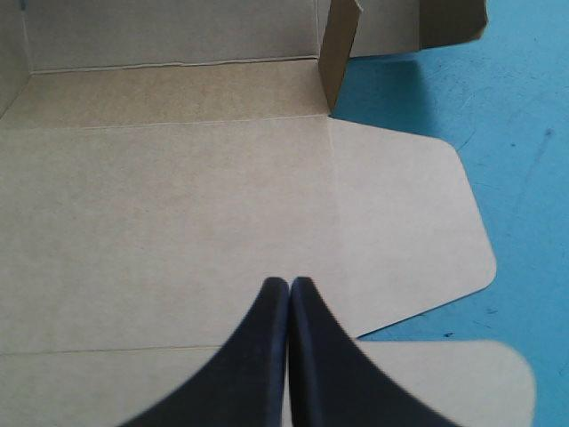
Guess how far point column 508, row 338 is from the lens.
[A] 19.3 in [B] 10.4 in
[B]
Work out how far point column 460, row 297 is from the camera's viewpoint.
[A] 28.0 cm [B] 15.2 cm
[A]
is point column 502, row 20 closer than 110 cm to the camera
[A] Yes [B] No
[A]
